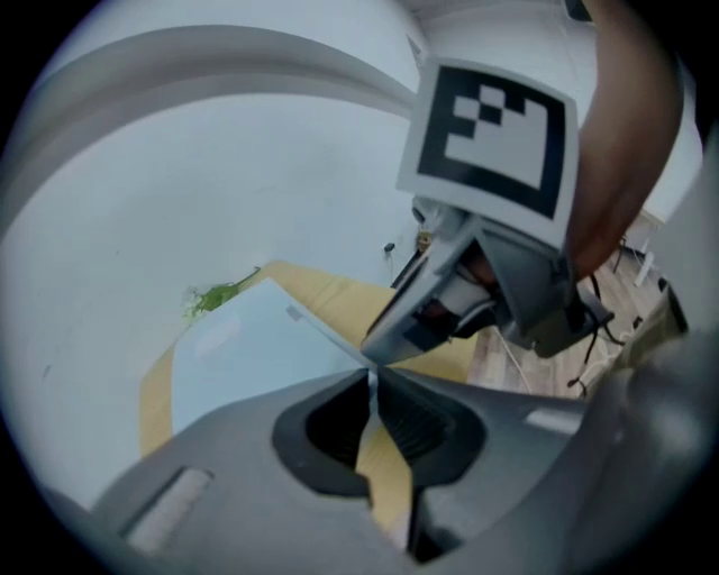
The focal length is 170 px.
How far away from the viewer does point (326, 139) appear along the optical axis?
2.072ft

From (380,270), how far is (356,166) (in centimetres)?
69.1

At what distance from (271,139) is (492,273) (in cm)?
76.3

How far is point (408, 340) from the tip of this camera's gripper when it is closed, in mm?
29

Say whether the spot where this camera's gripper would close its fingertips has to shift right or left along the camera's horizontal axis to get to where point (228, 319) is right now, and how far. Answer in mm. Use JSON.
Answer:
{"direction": "left", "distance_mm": 232}

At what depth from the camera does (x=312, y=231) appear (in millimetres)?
704

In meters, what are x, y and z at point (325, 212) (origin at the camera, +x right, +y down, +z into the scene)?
(-0.178, -0.343, 0.735)

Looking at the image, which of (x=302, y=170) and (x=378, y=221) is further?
(x=378, y=221)

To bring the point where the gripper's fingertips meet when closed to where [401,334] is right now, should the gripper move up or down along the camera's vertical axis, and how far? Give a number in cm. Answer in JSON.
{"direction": "up", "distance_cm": 2.0}

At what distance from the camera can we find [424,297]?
101 millimetres

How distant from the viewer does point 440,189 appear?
64 mm

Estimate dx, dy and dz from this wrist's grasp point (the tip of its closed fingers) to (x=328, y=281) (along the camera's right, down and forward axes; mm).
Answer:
(-88, -66, 268)

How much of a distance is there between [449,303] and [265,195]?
0.66m

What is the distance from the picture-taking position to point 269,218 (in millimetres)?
537

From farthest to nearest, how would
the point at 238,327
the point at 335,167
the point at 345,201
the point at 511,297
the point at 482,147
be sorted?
1. the point at 345,201
2. the point at 335,167
3. the point at 238,327
4. the point at 511,297
5. the point at 482,147

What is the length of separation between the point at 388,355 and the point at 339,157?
36.33 inches

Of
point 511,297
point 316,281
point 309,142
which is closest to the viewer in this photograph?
point 511,297

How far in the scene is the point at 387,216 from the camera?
1158 mm

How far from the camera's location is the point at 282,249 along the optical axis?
1.996 feet

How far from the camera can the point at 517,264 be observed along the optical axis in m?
0.07

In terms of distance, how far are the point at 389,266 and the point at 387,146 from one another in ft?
2.96

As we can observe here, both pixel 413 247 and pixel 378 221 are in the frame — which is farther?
pixel 413 247

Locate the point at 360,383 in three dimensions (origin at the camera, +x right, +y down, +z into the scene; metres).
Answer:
(-0.002, 0.046, 0.074)

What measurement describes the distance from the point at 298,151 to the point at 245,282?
0.55 meters

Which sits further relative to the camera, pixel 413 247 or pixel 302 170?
pixel 413 247

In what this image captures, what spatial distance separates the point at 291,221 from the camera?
61.3 centimetres

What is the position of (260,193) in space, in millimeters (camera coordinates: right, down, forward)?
(-358, -323, 489)
